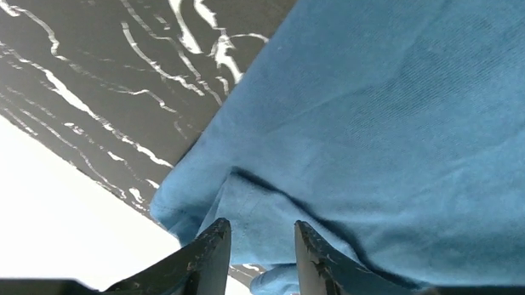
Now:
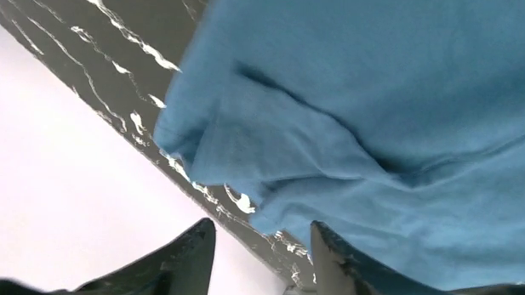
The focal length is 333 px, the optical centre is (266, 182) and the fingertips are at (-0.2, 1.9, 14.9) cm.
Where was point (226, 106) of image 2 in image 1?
[225, 203]
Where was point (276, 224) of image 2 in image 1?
out of view
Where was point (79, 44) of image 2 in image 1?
[73, 135]
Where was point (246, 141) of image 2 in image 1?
[243, 232]
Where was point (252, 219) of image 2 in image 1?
[253, 289]
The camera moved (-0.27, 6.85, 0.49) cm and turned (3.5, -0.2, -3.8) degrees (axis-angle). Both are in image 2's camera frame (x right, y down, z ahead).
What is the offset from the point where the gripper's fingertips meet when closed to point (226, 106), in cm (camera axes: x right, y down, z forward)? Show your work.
Match in image 1: (225, 203)
Lens distortion: small
Without the rotation = (225, 203) rotated by (-3.5, 0.2, 3.8) degrees = (224, 221)
Shift in y = 221 - 106 = 115 px
Pixels from centre = 221 - 182 = 39 px
Depth = (focal length × move down - pixels from centre × move ahead) / shift = (333 × 6.85 - 39 × 0.49) / 115 = (2281.05 - 19.11) / 115 = 2261.94 / 115 = 19.7 cm
Right of the camera = (x - centre x) × depth / focal length = (226 - 266) × 19.7 / 333 = -2.4 cm
Down from the camera = (y - centre y) × depth / focal length = (106 - 182) × 19.7 / 333 = -4.5 cm
From the fingertips = (right, down, depth) - fingertips = (-2.4, -4.5, 19.7) - (-0.2, 1.9, 14.9) = (-2.2, -6.4, 4.8) cm
Would closing now pinch that exact spot? no
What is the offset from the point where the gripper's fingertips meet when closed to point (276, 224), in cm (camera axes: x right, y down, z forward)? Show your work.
Match in image 1: out of view, so can't triangulate
Estimated depth ≈ 24.0 cm
Right of the camera = (x - centre x) × depth / focal length = (276 - 266) × 24.0 / 333 = 0.7 cm
Down from the camera = (y - centre y) × depth / focal length = (224 - 182) × 24.0 / 333 = 3.0 cm
From the fingertips = (right, down, depth) - fingertips = (0.7, 3.0, 24.0) - (-0.2, 1.9, 14.9) = (0.9, 1.1, 9.1) cm
Would closing now pinch that exact spot? no
